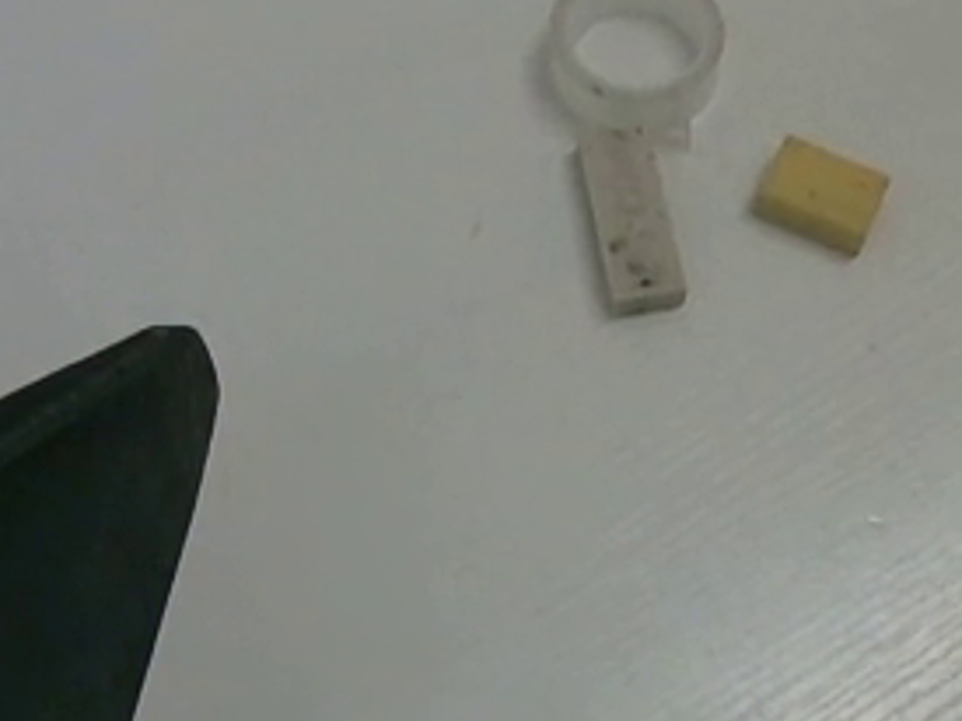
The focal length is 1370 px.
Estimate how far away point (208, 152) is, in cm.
39.1
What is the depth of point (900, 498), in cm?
35.3
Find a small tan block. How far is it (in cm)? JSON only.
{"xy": [823, 197], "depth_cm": 38.2}
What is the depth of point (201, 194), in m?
0.384
